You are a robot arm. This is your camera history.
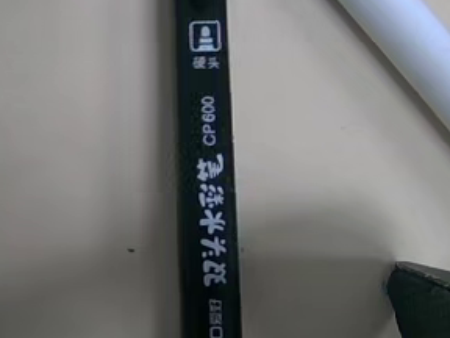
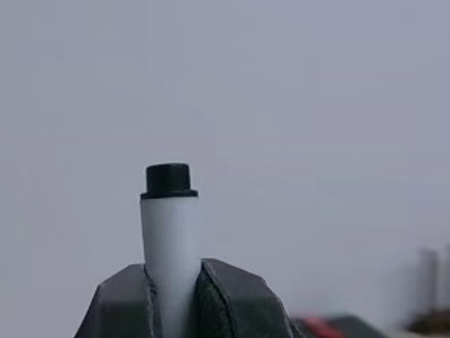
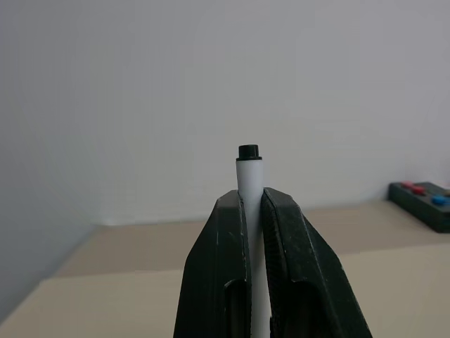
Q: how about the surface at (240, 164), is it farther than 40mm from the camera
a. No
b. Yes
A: b
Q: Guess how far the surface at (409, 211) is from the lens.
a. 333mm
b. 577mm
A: b
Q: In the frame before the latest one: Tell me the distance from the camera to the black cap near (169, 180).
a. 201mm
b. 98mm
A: b
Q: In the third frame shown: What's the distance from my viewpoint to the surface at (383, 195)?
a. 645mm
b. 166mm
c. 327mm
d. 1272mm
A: a
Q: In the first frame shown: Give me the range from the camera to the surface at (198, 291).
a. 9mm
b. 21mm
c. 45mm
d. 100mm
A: d
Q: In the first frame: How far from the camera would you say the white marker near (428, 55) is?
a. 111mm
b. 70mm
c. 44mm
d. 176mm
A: a
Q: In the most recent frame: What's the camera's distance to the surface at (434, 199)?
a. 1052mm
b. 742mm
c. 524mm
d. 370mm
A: c
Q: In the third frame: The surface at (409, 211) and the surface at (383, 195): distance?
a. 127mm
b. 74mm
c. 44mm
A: b
